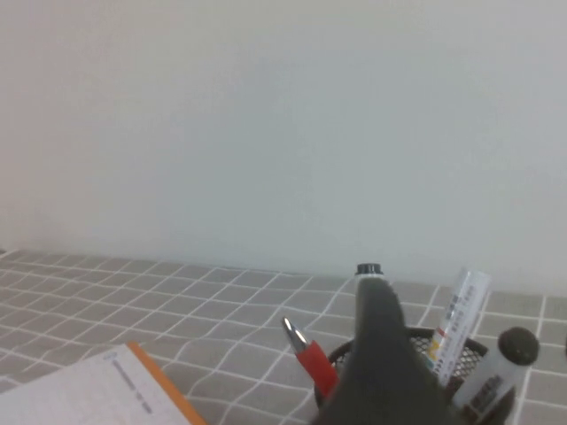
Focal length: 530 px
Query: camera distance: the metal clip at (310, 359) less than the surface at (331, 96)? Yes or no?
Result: yes
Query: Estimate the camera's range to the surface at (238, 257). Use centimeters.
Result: approximately 70.1cm
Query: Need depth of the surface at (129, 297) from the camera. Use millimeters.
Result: approximately 660mm
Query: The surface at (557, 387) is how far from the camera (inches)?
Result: approximately 15.5in
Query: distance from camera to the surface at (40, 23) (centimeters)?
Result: approximately 70.2cm
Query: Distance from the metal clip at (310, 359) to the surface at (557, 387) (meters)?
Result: approximately 0.252m
